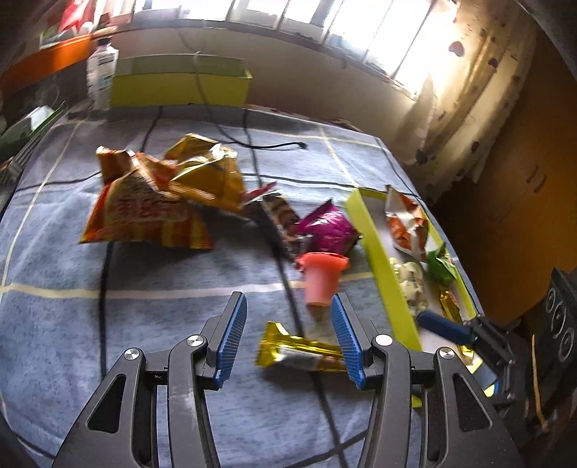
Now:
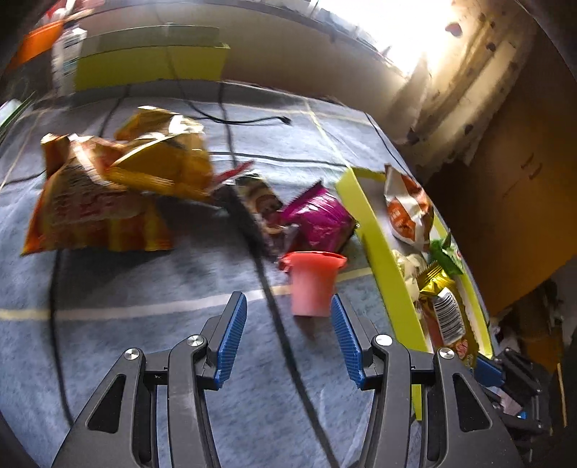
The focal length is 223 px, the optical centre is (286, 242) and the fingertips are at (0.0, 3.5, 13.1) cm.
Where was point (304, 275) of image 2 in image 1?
[315, 272]
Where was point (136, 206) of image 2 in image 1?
[185, 213]
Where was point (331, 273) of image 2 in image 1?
[337, 271]
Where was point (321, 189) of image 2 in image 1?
[330, 206]
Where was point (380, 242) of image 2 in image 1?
[379, 250]
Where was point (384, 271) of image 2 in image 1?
[383, 275]
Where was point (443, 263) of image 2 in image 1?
[438, 270]
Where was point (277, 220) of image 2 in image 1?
[294, 231]
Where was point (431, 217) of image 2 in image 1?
[425, 229]
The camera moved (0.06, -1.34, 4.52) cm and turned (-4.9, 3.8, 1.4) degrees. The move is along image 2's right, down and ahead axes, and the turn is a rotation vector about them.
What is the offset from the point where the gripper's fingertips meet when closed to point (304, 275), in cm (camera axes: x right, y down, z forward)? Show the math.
In image 1: (315, 272)
Lens distortion: small
Without the rotation = (315, 272) rotated by (4.9, -3.8, -1.4) degrees = (300, 252)
Parallax in y = 252 - 275 = -23 px
Pixels from centre = 252 - 242 = 10 px
Depth = (focal length · move down - pixels from centre · move ahead) / parallax = (223 · (-1.34) - 10 · 4.52) / (-23) = (-298.82 - 45.2) / (-23) = -344.02 / (-23) = 15.0 cm
Right of the camera = (x - centre x) · depth / focal length = (304 - 286) · 15.0 / 223 = 1.2 cm
Down from the camera = (y - centre y) · depth / focal length = (275 - 242) · 15.0 / 223 = 2.2 cm
From the fingertips = (right, down, depth) - fingertips = (1.2, 2.2, 15.0) - (0.0, 3.5, 13.1) = (1.2, -1.3, 1.9) cm
Between the fingers? no
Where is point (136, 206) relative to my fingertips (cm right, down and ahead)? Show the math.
In image 1: (185, 213)
Lens distortion: too large to triangulate
Depth ≈ 11.9 cm
Right of the camera ≈ -9.8 cm
Down from the camera ≈ -2.3 cm
From the fingertips = (right, down, depth) - fingertips = (-9.8, -2.3, 11.9) - (0.0, 3.5, 13.1) = (-9.8, -5.8, -1.2) cm
Between the fingers? no
